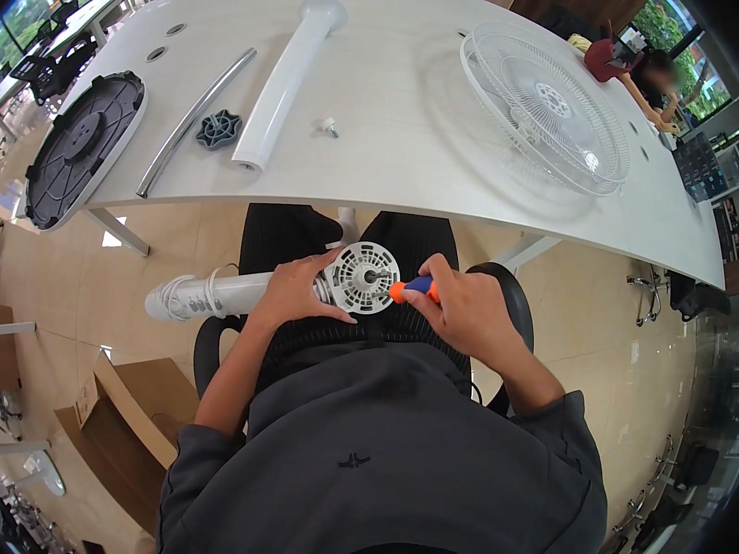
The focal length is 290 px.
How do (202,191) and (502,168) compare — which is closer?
(202,191)

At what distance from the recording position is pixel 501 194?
42.6cm

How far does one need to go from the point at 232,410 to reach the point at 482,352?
35.0 cm

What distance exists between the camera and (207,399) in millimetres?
346

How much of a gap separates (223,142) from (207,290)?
0.801 ft

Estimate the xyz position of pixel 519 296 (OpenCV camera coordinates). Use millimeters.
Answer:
(296, 37, 502)

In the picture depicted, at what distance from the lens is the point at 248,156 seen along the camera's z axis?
13.00 inches

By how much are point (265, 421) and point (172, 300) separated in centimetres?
28.8

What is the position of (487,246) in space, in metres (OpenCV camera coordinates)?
(0.591, -0.150, 1.330)

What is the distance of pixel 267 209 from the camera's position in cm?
62.6

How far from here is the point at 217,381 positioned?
0.355m

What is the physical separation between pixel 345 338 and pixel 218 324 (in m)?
0.238

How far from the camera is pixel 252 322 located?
1.234 feet

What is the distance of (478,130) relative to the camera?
44.2 cm

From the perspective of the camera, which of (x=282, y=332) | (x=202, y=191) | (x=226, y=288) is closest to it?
(x=202, y=191)

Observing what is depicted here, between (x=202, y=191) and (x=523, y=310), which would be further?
(x=523, y=310)

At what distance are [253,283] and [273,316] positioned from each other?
3.48 inches

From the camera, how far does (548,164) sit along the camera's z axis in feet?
1.207

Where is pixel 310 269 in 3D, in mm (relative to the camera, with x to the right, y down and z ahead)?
(-85, -11, 406)

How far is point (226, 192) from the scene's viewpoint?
360mm

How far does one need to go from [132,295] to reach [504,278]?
1.475 m

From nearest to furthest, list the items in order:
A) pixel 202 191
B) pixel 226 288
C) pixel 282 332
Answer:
pixel 202 191
pixel 226 288
pixel 282 332
